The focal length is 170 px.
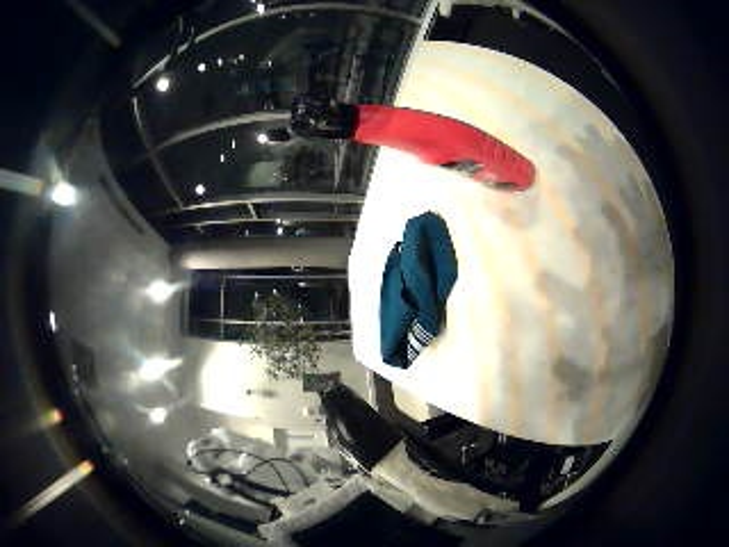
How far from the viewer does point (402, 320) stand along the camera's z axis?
313 mm

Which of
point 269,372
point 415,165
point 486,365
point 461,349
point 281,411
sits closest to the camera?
point 486,365

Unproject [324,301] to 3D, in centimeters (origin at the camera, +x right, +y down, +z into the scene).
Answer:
(-90.8, 80.6, 418.1)

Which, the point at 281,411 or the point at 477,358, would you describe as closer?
the point at 477,358

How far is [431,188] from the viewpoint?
37.0 cm

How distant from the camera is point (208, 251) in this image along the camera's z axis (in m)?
2.516

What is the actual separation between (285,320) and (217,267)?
6.044 feet

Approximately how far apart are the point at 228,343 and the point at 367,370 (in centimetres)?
300.4

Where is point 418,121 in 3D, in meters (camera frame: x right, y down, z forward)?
(0.046, -0.121, 0.109)

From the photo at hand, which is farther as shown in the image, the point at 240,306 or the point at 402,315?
the point at 240,306

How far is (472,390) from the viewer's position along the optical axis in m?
0.228

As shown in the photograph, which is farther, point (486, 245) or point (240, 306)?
point (240, 306)

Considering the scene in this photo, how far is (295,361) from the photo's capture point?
2194mm

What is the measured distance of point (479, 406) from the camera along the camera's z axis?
203mm

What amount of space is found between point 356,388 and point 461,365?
352.3 centimetres

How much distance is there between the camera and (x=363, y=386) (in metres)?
3.059

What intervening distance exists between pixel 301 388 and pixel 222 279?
3165 millimetres

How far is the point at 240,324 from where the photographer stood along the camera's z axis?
3294 mm

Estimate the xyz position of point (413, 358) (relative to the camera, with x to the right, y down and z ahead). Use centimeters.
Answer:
(10.6, 18.3, 32.1)

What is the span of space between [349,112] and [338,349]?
3723mm

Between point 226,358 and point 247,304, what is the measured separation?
4.358 feet

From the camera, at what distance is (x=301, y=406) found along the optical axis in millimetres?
2657

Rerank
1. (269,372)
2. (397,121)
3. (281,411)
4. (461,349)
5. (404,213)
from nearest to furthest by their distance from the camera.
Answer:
1. (397,121)
2. (461,349)
3. (404,213)
4. (269,372)
5. (281,411)
